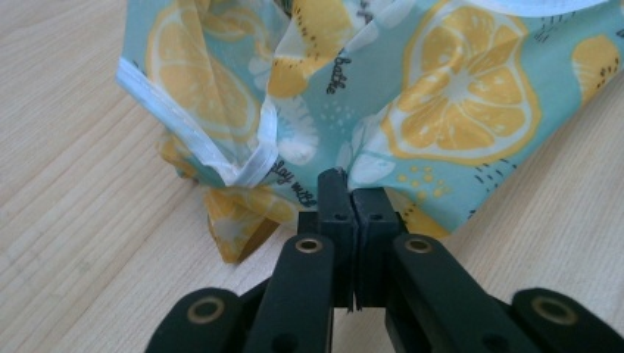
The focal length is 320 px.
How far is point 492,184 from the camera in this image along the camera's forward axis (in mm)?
92

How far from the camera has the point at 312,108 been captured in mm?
117

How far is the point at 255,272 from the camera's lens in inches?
5.51

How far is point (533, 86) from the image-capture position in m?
0.091

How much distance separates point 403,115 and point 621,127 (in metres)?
0.139

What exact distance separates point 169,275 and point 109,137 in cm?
8.5

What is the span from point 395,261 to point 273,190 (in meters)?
0.048

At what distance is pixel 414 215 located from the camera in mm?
97

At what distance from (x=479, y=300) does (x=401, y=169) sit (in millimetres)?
45

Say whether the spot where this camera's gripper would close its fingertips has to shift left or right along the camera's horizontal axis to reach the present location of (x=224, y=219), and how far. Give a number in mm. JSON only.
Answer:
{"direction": "left", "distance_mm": 43}

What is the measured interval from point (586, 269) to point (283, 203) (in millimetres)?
130

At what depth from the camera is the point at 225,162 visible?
0.096 metres

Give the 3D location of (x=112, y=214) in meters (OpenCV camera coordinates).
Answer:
(-0.096, 0.019, 0.154)

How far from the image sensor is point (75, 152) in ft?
0.554

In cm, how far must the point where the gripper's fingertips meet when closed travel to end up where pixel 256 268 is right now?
5.6

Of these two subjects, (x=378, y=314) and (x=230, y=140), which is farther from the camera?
(x=378, y=314)

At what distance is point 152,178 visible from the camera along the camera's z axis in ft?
0.526

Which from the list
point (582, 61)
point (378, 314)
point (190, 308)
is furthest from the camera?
point (378, 314)

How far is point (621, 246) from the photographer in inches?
5.28

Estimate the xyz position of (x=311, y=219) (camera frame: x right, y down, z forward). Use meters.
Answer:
(0.000, 0.012, 0.090)

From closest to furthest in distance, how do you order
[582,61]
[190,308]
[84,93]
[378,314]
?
[190,308] → [582,61] → [378,314] → [84,93]

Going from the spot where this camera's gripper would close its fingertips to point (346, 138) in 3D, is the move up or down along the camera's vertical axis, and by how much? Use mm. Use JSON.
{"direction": "up", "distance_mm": 19}

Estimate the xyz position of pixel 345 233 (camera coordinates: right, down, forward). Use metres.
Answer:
(0.008, 0.014, 0.078)

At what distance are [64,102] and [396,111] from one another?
0.628 feet

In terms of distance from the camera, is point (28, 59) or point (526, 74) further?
point (28, 59)

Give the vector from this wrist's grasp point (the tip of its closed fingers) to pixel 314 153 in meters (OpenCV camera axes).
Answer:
(-0.009, -0.014, -0.007)

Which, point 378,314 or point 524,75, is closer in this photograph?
point 524,75
